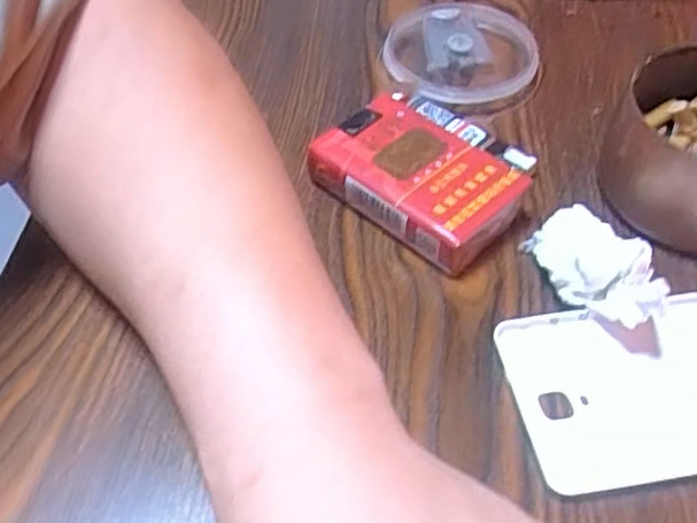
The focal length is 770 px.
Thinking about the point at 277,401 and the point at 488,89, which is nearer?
the point at 277,401

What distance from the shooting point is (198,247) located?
0.26 meters

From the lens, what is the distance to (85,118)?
0.912 feet

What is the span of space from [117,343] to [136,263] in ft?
0.20

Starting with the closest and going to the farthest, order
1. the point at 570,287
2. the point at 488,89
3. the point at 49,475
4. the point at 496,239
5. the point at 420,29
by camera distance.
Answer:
the point at 49,475, the point at 570,287, the point at 496,239, the point at 488,89, the point at 420,29

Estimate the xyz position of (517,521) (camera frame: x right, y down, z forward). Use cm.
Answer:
(4.6, 7.1, 21.2)

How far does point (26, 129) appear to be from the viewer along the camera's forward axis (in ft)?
0.94

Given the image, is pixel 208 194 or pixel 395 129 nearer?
pixel 208 194

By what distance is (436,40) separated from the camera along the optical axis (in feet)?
1.39

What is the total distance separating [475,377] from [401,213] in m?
0.07

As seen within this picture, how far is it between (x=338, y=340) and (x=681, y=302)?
14.9 centimetres

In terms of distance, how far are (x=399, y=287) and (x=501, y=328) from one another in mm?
46

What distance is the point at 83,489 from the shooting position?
0.26m

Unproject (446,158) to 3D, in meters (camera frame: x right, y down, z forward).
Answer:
(0.043, -0.045, 0.338)

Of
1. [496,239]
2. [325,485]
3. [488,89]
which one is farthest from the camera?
[488,89]

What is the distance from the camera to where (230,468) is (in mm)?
217

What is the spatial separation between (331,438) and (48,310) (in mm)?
158

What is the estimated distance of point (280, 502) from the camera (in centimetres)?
20.2

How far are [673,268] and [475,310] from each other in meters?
0.09

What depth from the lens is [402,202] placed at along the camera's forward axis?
0.32 metres

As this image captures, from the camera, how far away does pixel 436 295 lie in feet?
1.04

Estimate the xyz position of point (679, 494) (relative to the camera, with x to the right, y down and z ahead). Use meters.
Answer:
(0.111, 0.079, 0.260)

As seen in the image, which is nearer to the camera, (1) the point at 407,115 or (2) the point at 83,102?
(2) the point at 83,102
